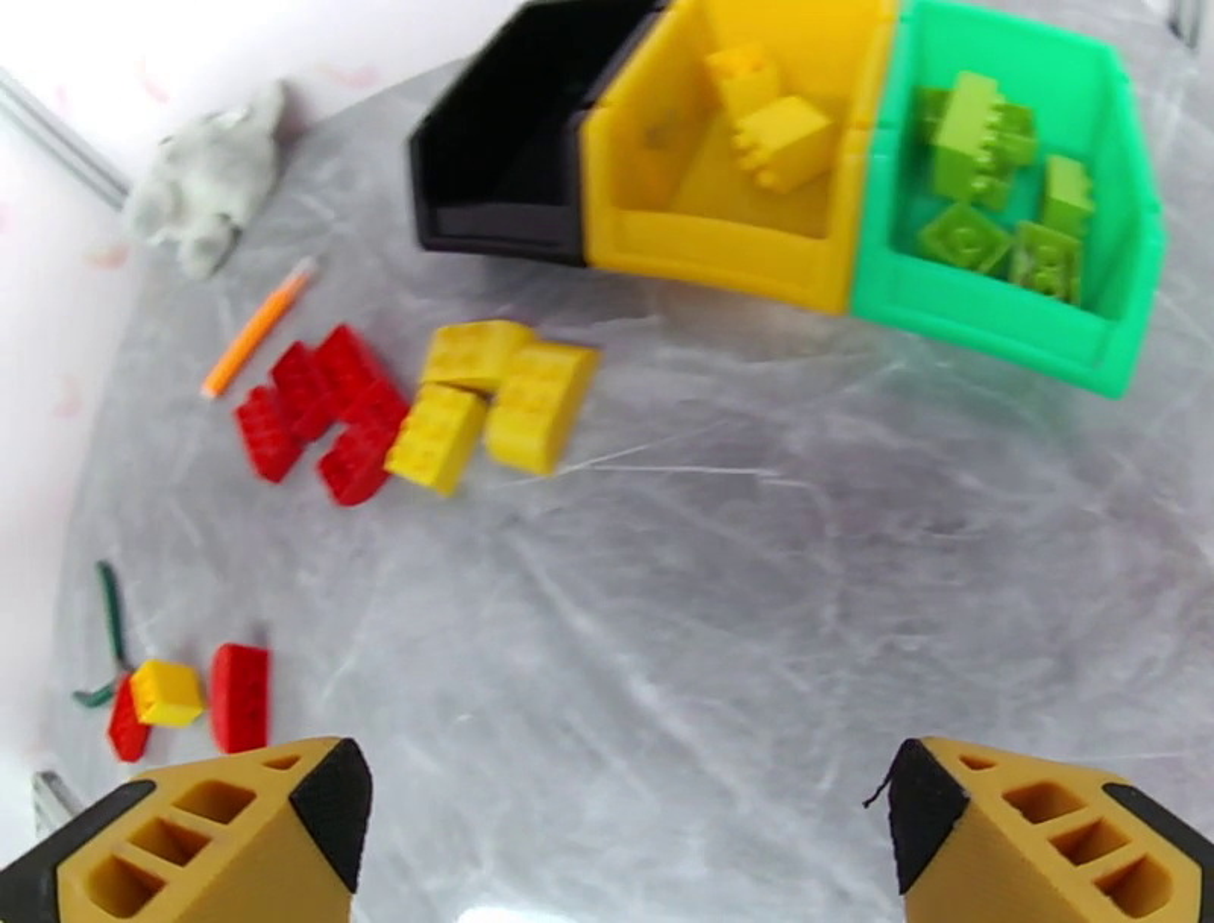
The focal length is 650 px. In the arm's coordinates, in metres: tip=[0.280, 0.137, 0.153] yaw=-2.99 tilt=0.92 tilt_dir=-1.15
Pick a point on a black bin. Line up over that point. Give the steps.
Black bin: pixel (501, 213)
Where the gripper would land: (760, 741)
Offset right in the picture: about -0.099 m
Offset up in the picture: about 0.244 m
Picture right, in the arm's axes = (cos(yaw), sin(yaw)) = (cos(-2.99), sin(-2.99)) = (-0.989, -0.151)
Picture up, in the arm's axes = (-sin(yaw), cos(yaw)) = (0.151, -0.989)
Move = offset right * picture right + offset up * picture up = -0.099 * (-0.989, -0.151) + 0.244 * (0.151, -0.989) = (0.135, -0.226) m
Target = tip + move = (0.280, 0.137) + (0.135, -0.226) = (0.415, -0.089) m
Length of the move = sqrt(0.135^2 + (-0.226)^2) = 0.263 m
Lined up before moving (within 0.02 m)? 0.263 >= 0.02, so no
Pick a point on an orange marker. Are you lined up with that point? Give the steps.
Orange marker: pixel (258, 327)
Where the gripper would land: (760, 741)
Offset right in the picture: about -0.331 m
Offset up in the picture: about 0.264 m
Picture right, in the arm's axes = (cos(yaw), sin(yaw)) = (cos(-2.99), sin(-2.99)) = (-0.989, -0.151)
Picture up, in the arm's axes = (-sin(yaw), cos(yaw)) = (0.151, -0.989)
Move = offset right * picture right + offset up * picture up = -0.331 * (-0.989, -0.151) + 0.264 * (0.151, -0.989) = (0.367, -0.211) m
Target = tip + move = (0.280, 0.137) + (0.367, -0.211) = (0.647, -0.074) m
Length of the move = sqrt(0.367^2 + (-0.211)^2) = 0.423 m
Lined up (within 0.02 m)? 0.423 >= 0.02, so no
